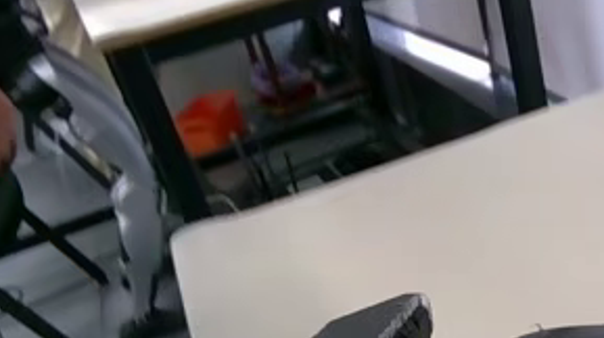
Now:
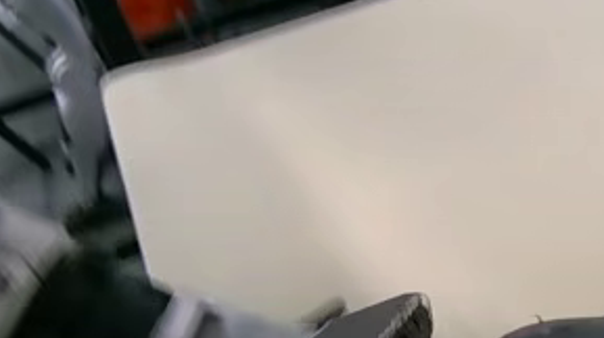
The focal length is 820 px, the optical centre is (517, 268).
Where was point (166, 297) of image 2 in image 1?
out of view
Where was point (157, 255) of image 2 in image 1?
out of view
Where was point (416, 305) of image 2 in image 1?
on the gripper
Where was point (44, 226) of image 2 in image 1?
out of view
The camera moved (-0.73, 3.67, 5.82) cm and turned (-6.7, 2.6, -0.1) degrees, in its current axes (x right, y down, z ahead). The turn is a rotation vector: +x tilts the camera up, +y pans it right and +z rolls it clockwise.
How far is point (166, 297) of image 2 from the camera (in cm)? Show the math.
In image 1: out of view, so can't triangulate
Depth ≈ 27.6 cm
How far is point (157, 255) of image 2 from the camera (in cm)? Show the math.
In image 1: out of view, so can't triangulate
Depth ≈ 49.4 cm
